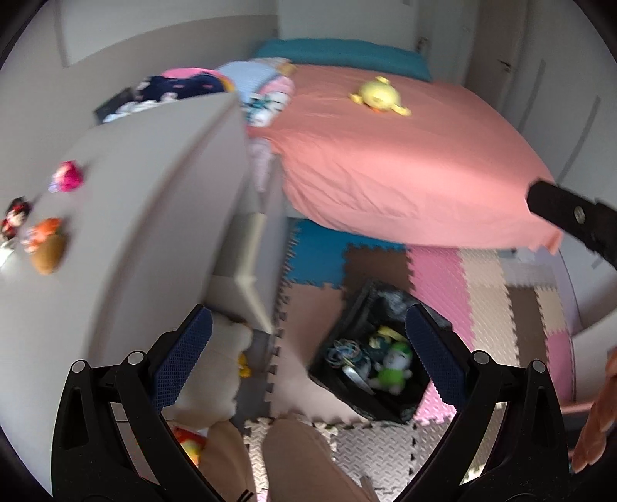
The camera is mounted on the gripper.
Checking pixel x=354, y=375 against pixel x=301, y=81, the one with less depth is pixel x=354, y=375.
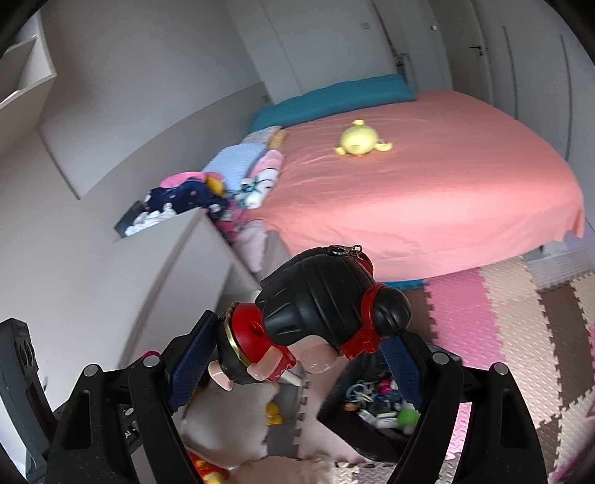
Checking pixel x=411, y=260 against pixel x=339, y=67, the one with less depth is pixel x=411, y=260.
